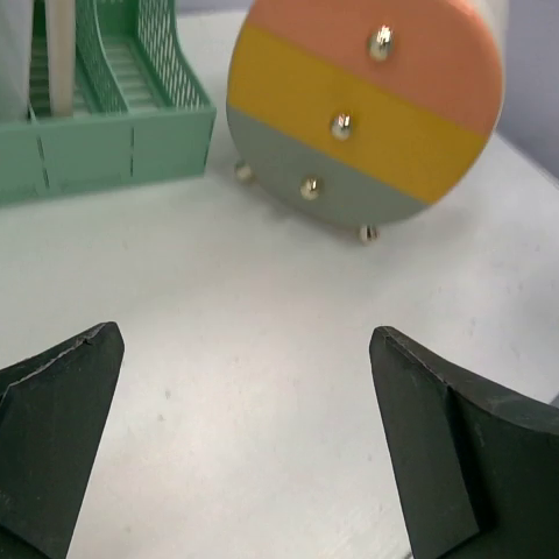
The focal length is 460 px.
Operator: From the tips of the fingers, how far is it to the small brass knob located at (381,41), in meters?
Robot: 0.28 m
